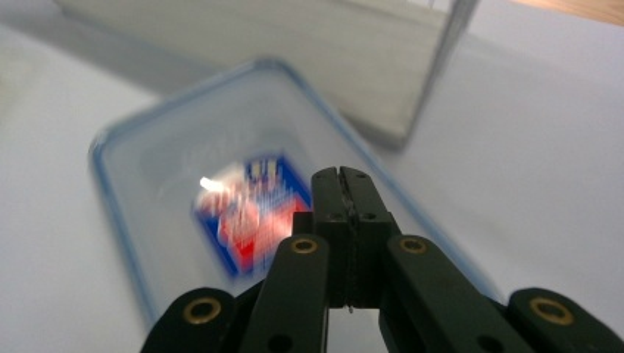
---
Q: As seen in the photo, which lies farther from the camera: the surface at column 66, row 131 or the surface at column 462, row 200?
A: the surface at column 66, row 131
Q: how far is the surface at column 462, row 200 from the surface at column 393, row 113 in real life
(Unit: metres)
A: ~0.080 metres
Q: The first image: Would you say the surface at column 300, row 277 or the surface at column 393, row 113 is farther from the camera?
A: the surface at column 393, row 113
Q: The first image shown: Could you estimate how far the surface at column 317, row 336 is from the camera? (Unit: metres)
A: ~0.048 metres
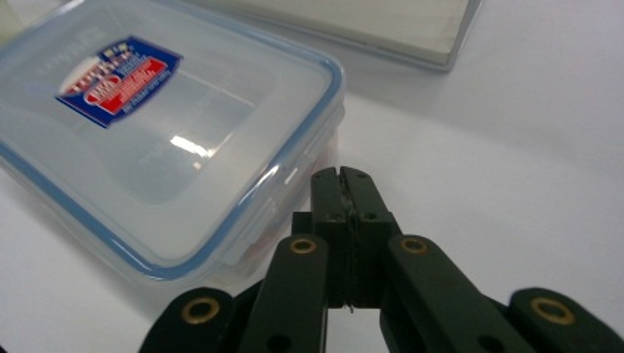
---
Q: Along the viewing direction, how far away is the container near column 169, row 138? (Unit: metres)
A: ~0.135 metres
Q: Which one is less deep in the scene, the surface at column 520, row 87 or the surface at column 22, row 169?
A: the surface at column 22, row 169
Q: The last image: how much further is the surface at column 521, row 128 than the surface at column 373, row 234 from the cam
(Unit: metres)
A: ~0.122 metres
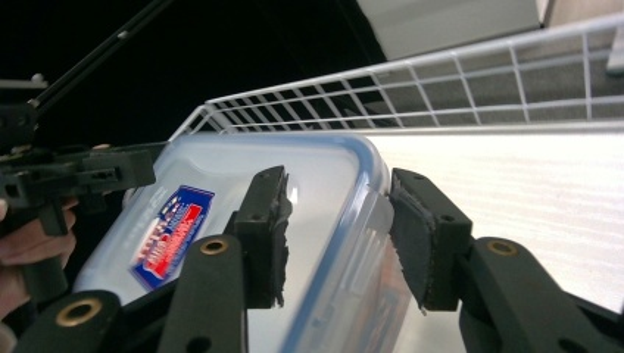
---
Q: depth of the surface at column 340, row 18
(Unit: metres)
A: ~1.352 metres
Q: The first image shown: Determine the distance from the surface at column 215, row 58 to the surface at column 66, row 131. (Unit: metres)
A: ~0.137 metres
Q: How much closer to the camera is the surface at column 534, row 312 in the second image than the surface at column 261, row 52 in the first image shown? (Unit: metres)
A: 0.227 metres
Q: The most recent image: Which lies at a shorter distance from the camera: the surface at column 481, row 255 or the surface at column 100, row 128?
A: the surface at column 481, row 255
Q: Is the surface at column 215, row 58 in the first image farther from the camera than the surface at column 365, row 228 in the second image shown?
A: yes
